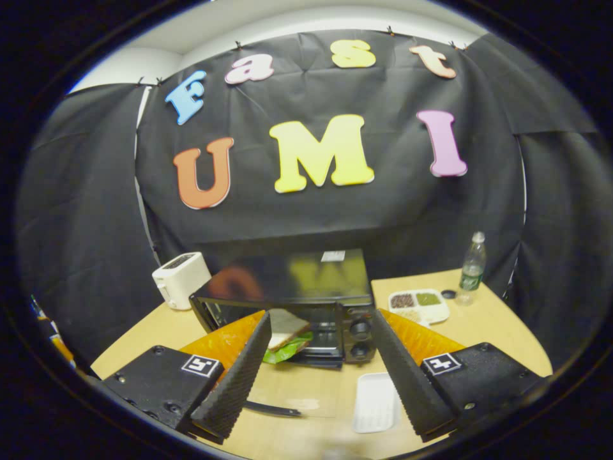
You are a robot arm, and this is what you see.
how far is the black electric oven at pixel (302, 291) from the point at (484, 183) in real life
Tell me briefly.
=> Approximately 0.793 m.
Range to the bottle at pixel (471, 267)? Tell me briefly.
=> Maybe 0.368 m.
The black electric oven at pixel (302, 291) is how far from the camera? Tell me briefly.
=> Estimated at 0.325 m.
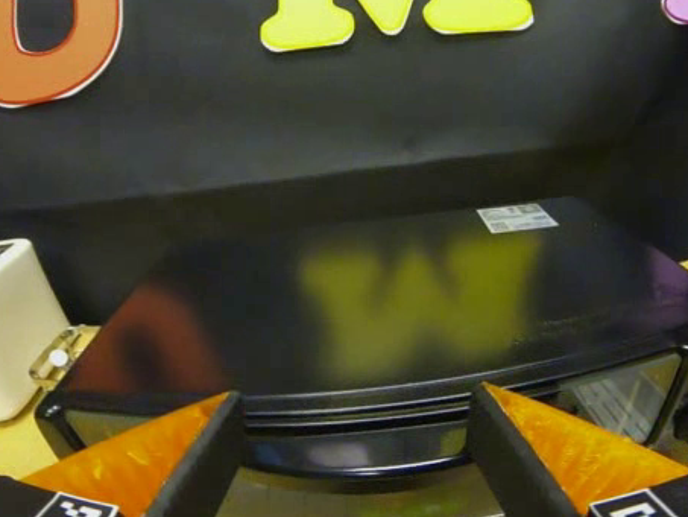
how far is the door handle at pixel (345, 456) from the black electric oven at pixel (444, 285) in real life
Tell me briefly.
=> Approximately 0.109 m.
Range to the black electric oven at pixel (444, 285)? Tell me briefly.
=> Maybe 0.223 m.
The point at (359, 425) is how far from the camera? Tell me briefly.
=> Estimated at 0.149 m.
